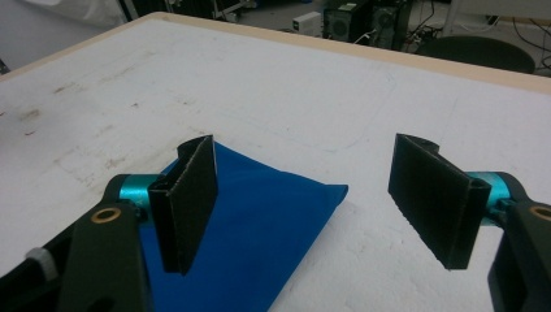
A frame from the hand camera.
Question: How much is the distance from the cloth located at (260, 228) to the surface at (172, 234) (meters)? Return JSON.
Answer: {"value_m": 0.156}

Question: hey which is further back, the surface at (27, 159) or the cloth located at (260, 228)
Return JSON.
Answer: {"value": "surface at (27, 159)"}

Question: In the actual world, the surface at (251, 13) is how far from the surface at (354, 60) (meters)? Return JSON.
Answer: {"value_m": 2.383}

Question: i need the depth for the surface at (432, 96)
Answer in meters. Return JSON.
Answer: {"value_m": 0.332}

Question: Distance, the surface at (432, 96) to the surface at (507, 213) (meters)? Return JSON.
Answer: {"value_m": 0.305}

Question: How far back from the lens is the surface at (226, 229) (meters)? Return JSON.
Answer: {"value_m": 0.231}

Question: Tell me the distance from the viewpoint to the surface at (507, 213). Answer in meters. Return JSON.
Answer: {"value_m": 0.068}

